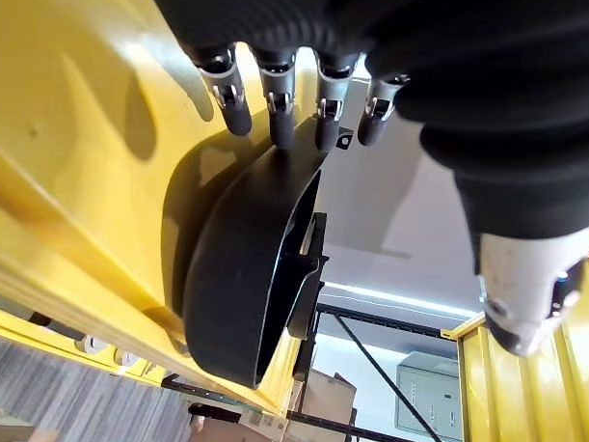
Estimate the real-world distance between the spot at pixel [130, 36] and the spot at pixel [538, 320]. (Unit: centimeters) roughly 21.3cm
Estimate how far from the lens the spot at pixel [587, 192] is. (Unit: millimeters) About 84mm from the camera.
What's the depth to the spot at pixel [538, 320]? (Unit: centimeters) About 14.4cm.
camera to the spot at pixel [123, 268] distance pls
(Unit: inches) Its depth is about 4.9in.
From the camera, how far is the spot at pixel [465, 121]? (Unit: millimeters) Somewhere near 79mm.
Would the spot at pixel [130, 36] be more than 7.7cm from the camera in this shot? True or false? true
